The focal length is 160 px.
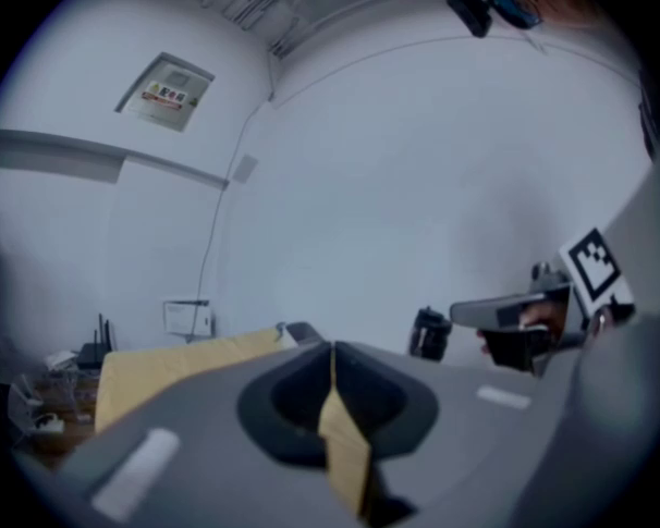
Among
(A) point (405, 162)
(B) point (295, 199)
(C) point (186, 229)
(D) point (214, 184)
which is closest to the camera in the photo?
(A) point (405, 162)

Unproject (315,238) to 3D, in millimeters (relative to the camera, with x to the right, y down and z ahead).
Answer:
(-54, -92, 592)

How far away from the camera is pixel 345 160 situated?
1.774ft

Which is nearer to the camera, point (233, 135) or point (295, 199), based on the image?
point (295, 199)

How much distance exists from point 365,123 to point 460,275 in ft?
2.01

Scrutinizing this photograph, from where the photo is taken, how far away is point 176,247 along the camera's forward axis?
2.433 ft

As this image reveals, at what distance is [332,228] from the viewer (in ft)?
1.82

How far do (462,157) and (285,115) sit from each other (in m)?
1.03

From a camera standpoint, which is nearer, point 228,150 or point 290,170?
point 290,170

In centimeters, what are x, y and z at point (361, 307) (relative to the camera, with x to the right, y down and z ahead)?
(9.3, 13.1, 47.9)

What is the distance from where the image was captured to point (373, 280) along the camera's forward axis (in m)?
0.46

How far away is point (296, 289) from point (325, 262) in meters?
0.16

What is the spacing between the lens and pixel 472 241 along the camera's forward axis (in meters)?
0.32

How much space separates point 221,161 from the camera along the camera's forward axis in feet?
2.71

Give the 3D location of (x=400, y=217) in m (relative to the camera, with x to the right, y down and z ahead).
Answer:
(0.197, -0.131, 0.429)

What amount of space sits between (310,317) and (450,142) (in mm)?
728

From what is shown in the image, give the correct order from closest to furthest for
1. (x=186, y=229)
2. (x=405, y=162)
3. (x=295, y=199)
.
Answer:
(x=405, y=162), (x=295, y=199), (x=186, y=229)

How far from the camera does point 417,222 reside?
1.317ft

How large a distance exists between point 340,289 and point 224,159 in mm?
1078

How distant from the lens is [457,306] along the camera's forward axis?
16.1 centimetres

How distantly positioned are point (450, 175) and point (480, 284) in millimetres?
292

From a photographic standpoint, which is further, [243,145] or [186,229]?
[243,145]

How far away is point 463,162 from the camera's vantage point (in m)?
0.33
